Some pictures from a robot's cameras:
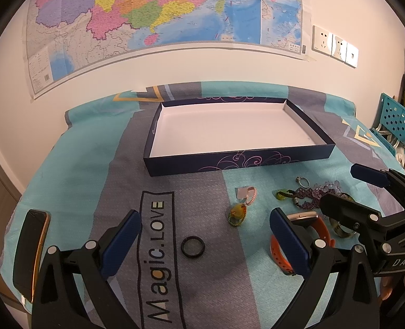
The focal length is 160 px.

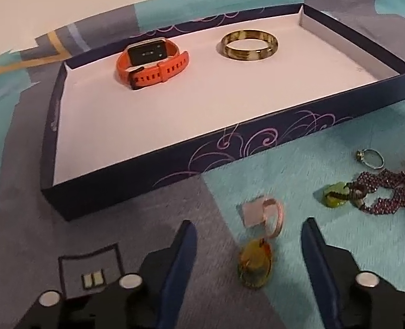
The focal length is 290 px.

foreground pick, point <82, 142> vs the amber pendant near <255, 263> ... the amber pendant near <255, 263>
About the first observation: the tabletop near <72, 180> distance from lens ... 8.0 in
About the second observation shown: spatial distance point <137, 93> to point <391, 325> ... 9.8 in
